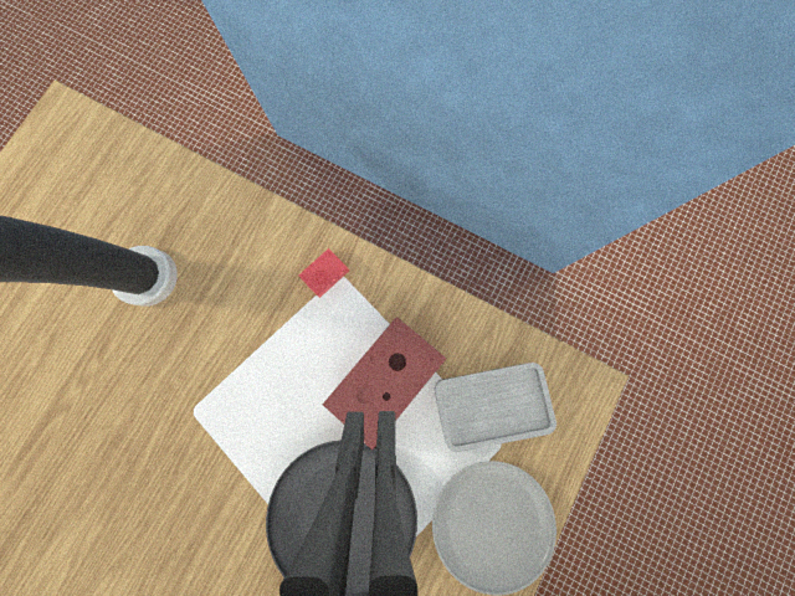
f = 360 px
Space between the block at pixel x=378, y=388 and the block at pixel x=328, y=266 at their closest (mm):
105
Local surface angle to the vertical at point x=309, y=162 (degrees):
90
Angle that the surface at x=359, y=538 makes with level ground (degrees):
0
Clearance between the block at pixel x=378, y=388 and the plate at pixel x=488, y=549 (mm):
110
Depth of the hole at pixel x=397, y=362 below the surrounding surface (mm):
30
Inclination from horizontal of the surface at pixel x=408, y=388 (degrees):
0
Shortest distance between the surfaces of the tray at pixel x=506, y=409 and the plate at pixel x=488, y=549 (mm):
19
